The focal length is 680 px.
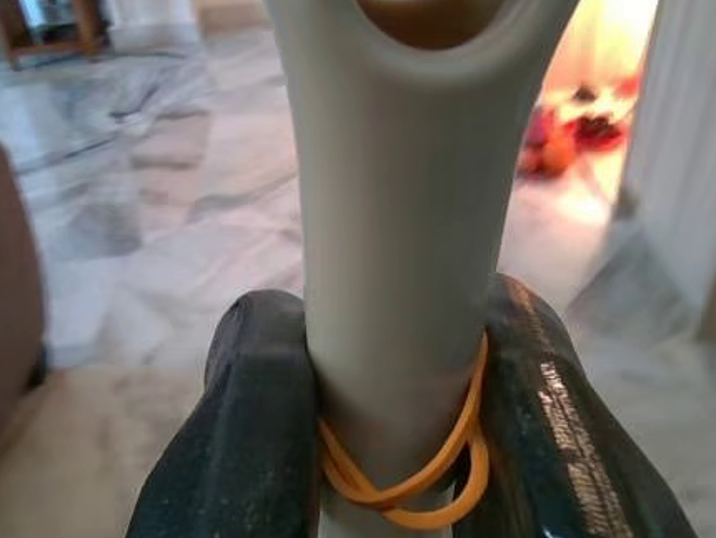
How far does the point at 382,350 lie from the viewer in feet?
0.229

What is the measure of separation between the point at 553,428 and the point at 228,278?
4.408 feet

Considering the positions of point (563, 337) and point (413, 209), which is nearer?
point (413, 209)

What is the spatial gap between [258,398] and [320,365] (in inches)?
0.43

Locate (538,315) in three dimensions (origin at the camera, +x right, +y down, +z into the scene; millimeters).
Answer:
(22, 6, 84)

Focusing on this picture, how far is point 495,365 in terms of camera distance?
7.6 centimetres

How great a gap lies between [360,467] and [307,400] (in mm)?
15

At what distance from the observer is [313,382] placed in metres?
0.073

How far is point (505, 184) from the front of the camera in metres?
0.066

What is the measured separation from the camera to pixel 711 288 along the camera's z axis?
3.612ft

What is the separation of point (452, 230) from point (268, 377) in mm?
24

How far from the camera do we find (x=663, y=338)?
1183 millimetres

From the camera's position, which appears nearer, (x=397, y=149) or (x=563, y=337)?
(x=397, y=149)

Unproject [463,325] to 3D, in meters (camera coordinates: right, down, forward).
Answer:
(0.011, 0.006, 0.071)

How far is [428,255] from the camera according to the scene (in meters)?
0.064

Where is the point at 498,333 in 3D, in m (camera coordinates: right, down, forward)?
(0.016, 0.008, 0.079)

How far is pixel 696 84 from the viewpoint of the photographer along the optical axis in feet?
3.686

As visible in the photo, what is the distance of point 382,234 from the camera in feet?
0.207
